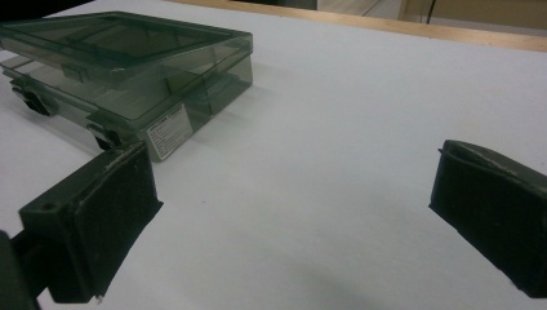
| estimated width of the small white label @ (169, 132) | 3 cm. |
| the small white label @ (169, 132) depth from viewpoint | 20 cm. |
